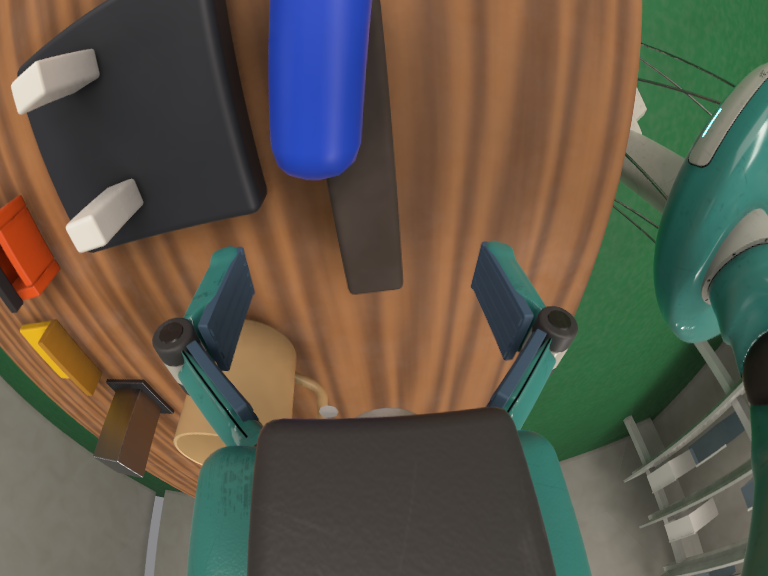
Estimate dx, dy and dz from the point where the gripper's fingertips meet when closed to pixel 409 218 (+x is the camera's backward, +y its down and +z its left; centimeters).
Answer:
(-12.3, -4.6, -2.9)

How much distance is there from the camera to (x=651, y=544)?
2491 mm

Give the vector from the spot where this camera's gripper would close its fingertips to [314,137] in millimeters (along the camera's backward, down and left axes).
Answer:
(15, -51, 19)

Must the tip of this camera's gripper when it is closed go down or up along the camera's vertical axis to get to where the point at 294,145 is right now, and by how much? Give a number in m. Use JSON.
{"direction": "up", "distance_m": 0.049}

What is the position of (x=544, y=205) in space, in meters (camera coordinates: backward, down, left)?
(-0.259, -0.072, -0.140)

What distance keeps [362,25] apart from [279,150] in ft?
0.20

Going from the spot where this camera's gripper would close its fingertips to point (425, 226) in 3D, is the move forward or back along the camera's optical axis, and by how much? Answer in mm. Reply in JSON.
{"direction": "forward", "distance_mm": 130}

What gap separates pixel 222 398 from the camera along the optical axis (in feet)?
0.24

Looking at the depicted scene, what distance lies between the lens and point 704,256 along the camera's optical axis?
0.878ft

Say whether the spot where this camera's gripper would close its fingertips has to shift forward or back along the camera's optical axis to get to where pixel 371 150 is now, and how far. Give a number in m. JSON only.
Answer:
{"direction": "forward", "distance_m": 0.031}

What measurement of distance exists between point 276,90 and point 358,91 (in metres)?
0.03

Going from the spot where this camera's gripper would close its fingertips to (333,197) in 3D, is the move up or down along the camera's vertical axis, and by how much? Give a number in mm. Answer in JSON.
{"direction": "up", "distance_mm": 43}

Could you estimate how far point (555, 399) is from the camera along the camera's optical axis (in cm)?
233.9

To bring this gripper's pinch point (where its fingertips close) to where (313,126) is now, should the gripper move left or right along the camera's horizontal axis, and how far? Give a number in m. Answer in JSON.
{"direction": "left", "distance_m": 0.019}

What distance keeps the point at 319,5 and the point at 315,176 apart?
74mm

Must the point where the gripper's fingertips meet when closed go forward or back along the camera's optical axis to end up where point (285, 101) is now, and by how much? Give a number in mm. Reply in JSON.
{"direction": "back", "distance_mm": 25}

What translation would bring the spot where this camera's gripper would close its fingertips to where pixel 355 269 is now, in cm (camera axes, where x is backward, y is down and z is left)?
(-8.3, -0.3, 1.0)

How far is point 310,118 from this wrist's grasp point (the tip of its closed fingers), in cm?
6.4

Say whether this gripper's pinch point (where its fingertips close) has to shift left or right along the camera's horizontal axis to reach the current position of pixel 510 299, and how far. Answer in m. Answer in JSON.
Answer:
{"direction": "right", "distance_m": 0.052}

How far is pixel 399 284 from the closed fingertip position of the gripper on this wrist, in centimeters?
9.8
